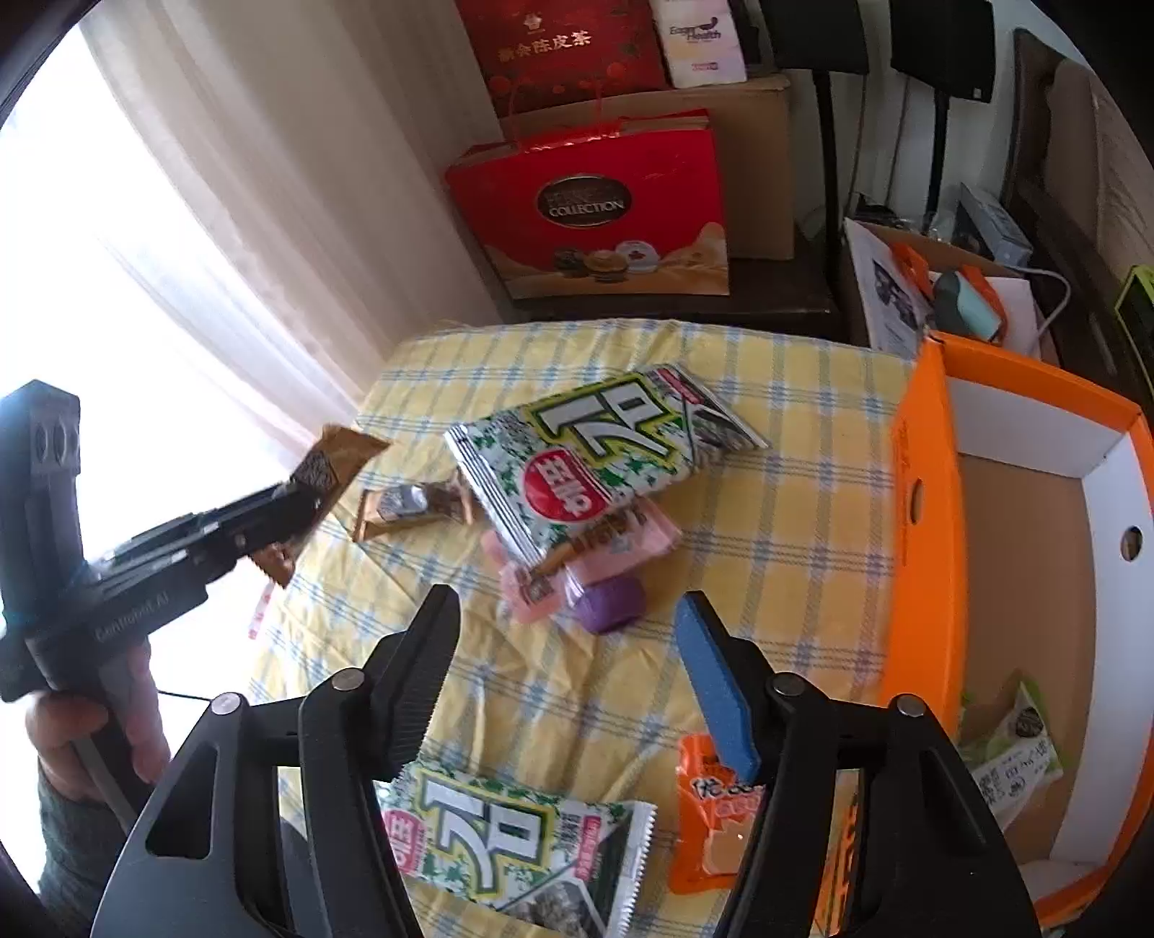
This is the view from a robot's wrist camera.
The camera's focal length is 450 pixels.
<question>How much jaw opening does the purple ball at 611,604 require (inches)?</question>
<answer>1.2</answer>
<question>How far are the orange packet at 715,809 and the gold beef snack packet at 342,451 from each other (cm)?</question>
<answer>22.6</answer>
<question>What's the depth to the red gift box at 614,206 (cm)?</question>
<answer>44.2</answer>
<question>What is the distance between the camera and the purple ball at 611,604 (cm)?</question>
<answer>17.8</answer>
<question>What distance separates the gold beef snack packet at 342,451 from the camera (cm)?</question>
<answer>19.0</answer>
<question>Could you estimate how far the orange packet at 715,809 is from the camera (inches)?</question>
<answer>5.3</answer>
